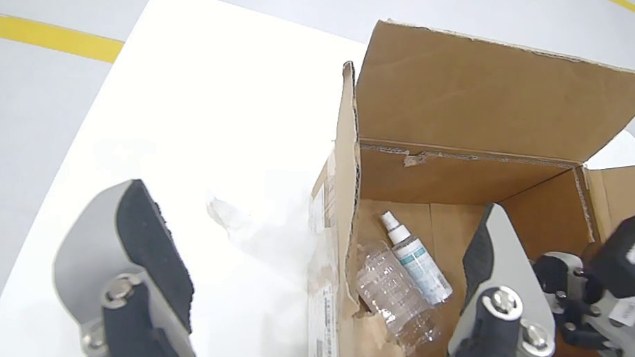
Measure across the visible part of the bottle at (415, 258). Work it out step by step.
Real size ≈ 13.5 cm
Opposite edges: (384, 214), (444, 300)
Size in the image = sqrt((444 - 384)^2 + (300 - 214)^2) = 105 px
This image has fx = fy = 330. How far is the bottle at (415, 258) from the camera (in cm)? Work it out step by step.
Depth = focal length * real size / size in the image = 330 * 13.5 / 105 = 42.4 cm
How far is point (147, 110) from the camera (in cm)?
46.0
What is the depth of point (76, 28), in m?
1.144
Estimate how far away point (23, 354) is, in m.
0.339
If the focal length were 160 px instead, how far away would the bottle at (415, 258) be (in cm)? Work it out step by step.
Depth = focal length * real size / size in the image = 160 * 13.5 / 105 = 20.6 cm
